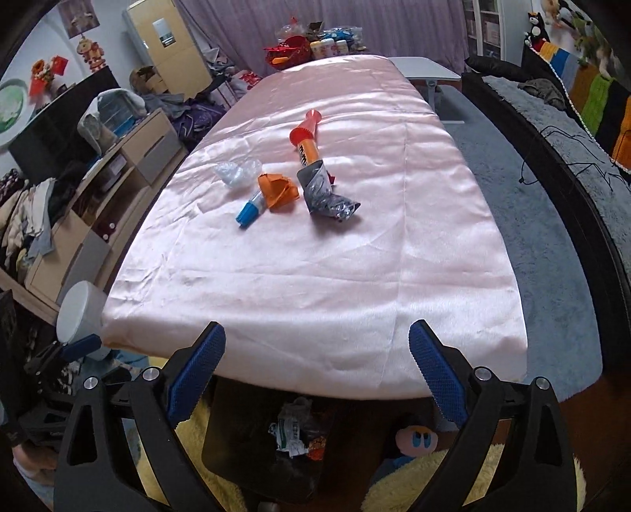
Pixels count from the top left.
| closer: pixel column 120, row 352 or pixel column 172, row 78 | pixel column 120, row 352 |
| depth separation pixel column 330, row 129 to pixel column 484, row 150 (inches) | 17.4 |
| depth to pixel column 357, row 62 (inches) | 25.2 |
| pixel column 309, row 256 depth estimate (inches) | 9.0 |
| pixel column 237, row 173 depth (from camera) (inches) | 11.9 |
